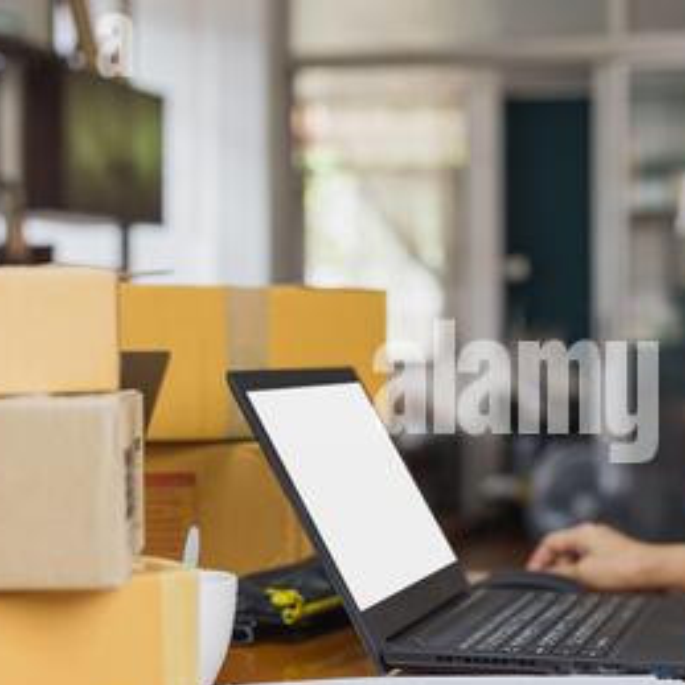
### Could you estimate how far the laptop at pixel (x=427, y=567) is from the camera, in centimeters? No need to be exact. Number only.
178

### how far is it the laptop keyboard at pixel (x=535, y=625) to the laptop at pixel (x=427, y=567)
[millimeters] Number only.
121

